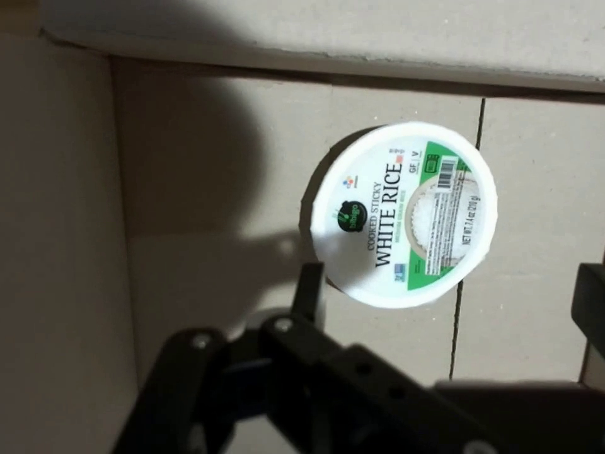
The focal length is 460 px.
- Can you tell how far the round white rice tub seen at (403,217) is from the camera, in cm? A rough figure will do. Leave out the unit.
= 33
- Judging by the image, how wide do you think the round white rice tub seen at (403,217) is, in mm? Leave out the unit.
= 146
